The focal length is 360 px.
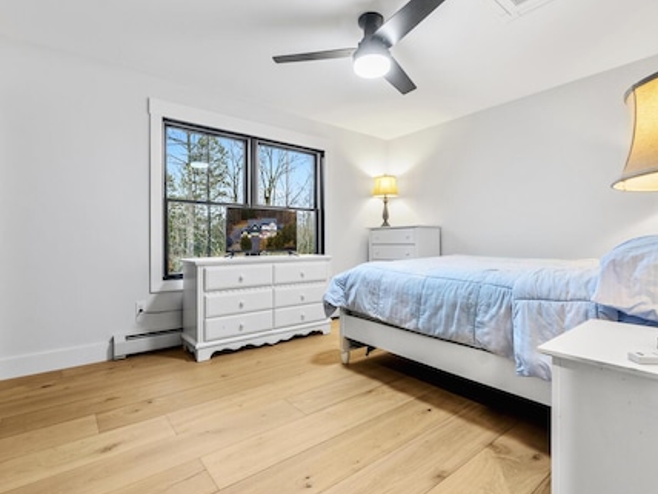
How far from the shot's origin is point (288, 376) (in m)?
2.36

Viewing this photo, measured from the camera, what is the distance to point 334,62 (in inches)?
106

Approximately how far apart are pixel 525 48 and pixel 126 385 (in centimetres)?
343

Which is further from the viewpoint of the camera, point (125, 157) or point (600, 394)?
point (125, 157)

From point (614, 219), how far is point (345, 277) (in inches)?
85.6

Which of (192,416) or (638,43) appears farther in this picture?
(638,43)

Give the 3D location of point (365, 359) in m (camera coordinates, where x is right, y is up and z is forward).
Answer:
(0.28, -0.83, 2.68)

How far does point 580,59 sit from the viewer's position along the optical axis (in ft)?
8.35

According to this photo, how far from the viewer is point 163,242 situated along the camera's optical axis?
10.0 ft

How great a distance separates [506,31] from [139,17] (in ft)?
7.53

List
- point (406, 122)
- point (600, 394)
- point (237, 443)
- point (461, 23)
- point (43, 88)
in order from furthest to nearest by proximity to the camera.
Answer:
point (406, 122)
point (43, 88)
point (461, 23)
point (237, 443)
point (600, 394)

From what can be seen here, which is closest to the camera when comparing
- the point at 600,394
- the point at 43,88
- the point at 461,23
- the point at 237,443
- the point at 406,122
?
the point at 600,394

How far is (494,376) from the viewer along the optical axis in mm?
1723

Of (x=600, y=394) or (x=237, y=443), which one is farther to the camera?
(x=237, y=443)

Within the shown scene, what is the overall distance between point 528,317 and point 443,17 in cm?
180

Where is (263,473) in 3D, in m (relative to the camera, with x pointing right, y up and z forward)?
(-0.24, -0.85, 1.40)

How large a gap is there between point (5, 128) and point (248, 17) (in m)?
1.75

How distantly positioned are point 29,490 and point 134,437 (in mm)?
386

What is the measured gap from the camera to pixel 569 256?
3.00 m

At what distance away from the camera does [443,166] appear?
4.00 meters

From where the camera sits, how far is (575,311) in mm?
1403

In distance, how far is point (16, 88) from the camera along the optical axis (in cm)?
248

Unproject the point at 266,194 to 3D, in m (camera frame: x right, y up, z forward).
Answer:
(-0.62, 0.54, 3.70)
